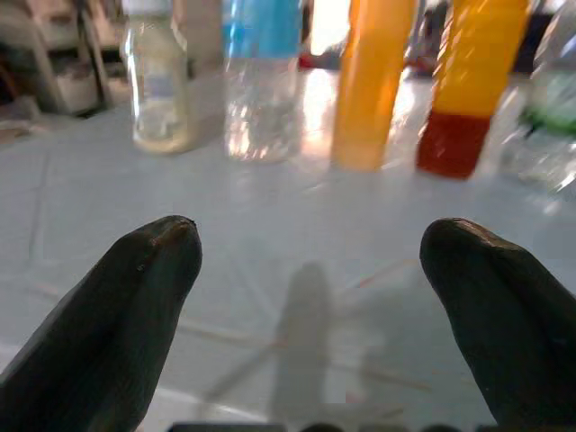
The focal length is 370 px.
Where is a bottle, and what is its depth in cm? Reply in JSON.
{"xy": [484, 31], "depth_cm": 27.9}
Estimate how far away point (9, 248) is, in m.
0.224
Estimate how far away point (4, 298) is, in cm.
18.9
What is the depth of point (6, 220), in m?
0.251
